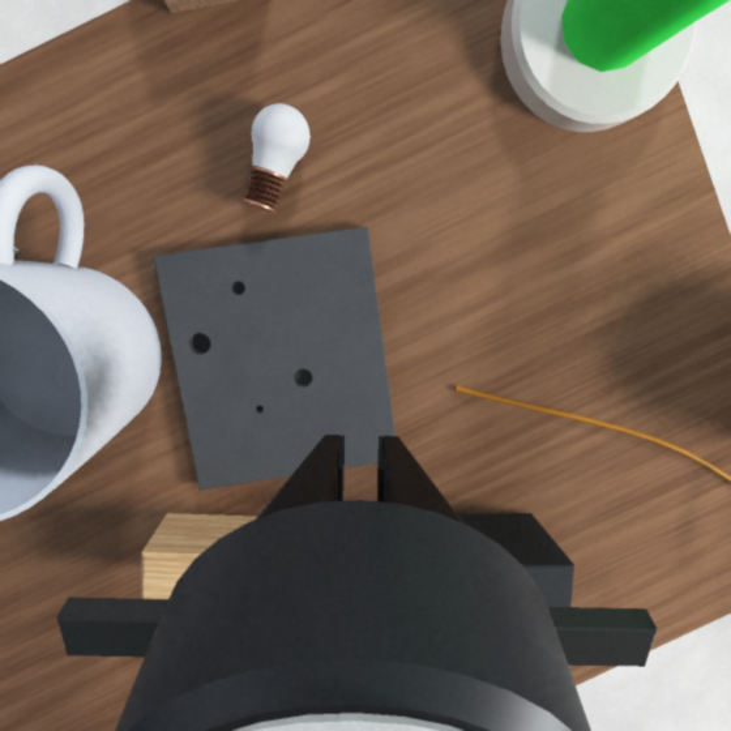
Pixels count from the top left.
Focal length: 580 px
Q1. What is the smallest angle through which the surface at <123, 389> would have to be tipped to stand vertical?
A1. 2°.

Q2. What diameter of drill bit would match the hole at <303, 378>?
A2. 1 cm.

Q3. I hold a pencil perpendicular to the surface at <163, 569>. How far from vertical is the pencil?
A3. 0°.

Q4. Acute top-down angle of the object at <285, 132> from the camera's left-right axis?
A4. 71°.

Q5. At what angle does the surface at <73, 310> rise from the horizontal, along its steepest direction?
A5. 89°.

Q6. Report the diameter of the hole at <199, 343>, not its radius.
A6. 1 cm.

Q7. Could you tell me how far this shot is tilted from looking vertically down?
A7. 10°.

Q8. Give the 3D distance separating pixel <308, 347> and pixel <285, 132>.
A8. 10 cm.

